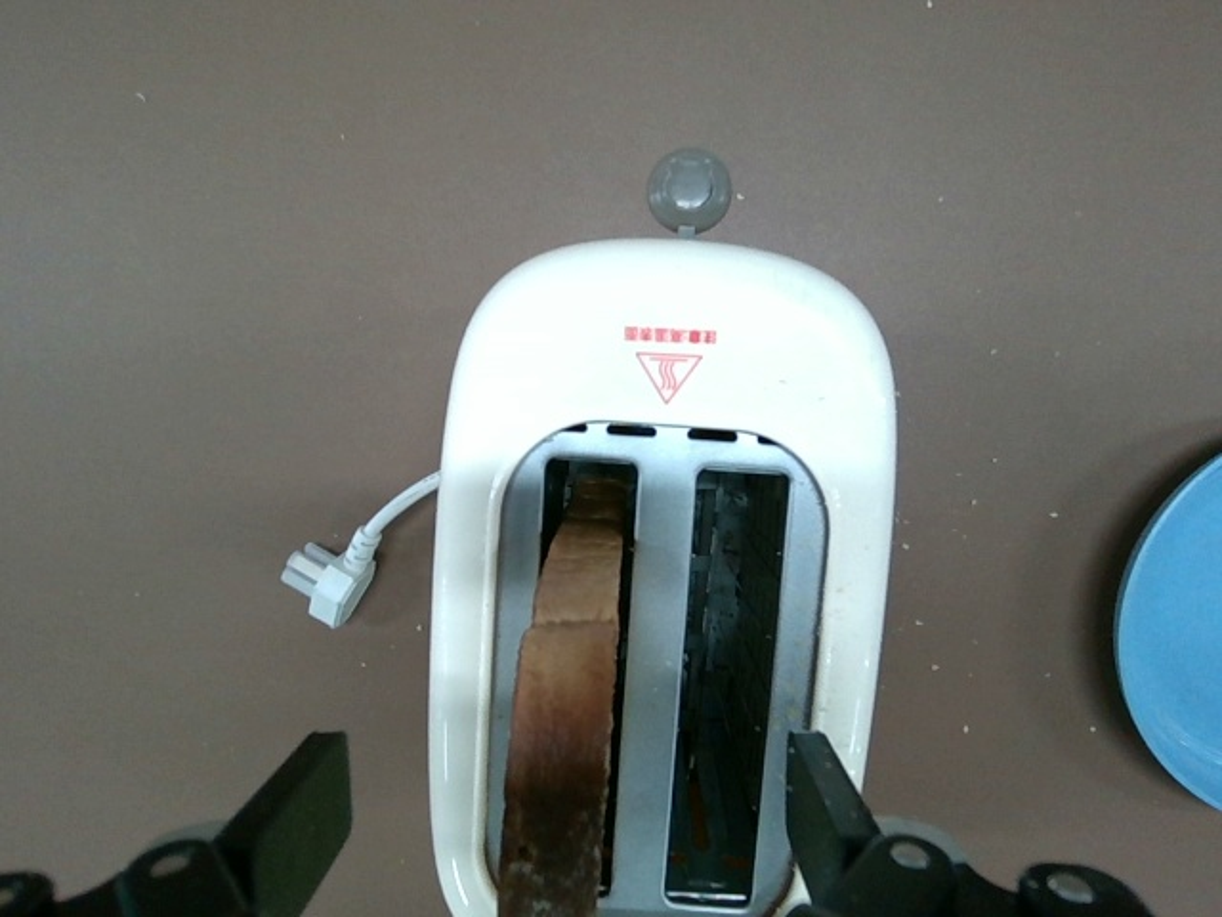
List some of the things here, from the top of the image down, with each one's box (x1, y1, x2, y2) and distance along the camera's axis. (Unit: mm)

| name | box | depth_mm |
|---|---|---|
| blue plate | [1115, 457, 1222, 808] | 354 |
| brown bread slice | [498, 481, 626, 917] | 137 |

